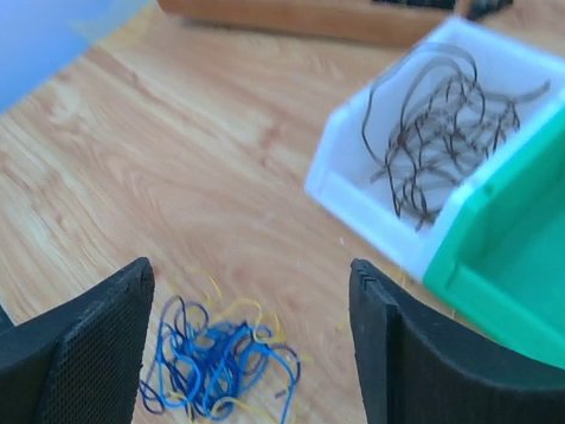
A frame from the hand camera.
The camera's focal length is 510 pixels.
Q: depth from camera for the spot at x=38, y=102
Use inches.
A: 24.1 inches
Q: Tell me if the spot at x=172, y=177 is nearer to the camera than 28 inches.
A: yes
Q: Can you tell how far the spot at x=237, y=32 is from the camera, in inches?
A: 23.7 inches
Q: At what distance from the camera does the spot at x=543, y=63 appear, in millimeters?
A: 365 millimeters
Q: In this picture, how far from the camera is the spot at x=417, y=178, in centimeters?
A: 42.2 centimeters
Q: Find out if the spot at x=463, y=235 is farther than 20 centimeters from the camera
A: yes
